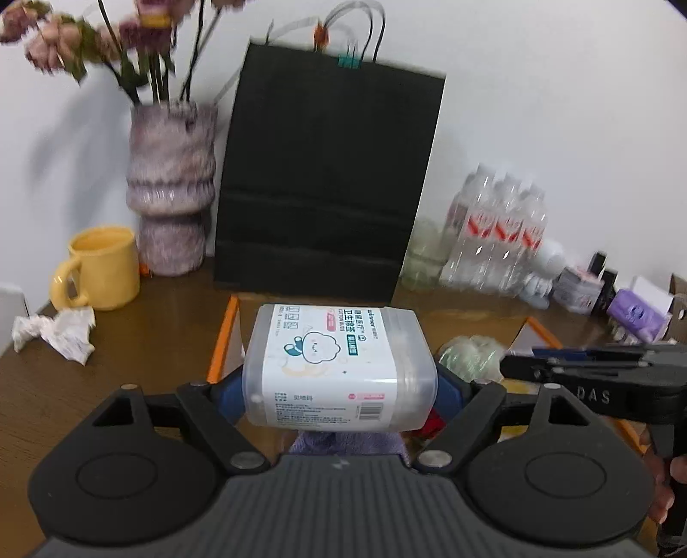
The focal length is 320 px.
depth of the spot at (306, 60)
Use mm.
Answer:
314 millimeters
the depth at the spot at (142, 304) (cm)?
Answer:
34.2 centimeters
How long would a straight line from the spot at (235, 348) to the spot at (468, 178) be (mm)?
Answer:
465 millimeters
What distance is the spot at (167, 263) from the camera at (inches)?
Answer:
15.9 inches
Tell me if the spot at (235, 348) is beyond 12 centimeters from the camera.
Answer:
Yes
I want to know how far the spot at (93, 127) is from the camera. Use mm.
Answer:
379 millimeters
